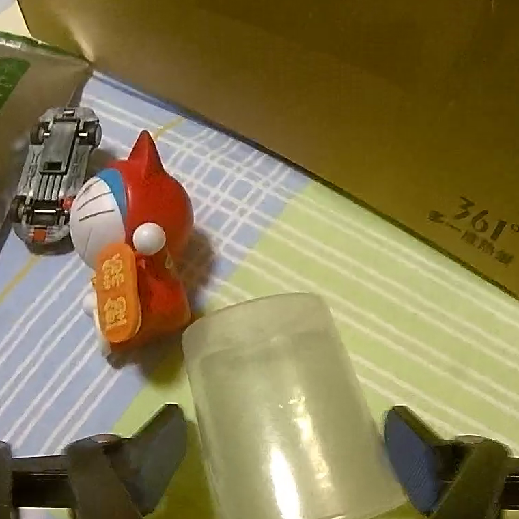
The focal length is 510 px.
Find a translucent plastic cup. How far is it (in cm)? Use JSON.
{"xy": [291, 442], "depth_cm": 12.3}
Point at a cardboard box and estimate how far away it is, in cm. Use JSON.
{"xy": [435, 32], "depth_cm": 12.5}
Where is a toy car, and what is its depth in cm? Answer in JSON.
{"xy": [67, 134], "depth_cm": 20.4}
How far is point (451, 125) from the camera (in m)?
0.149
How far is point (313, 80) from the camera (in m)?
0.171
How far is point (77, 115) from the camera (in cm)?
20.9
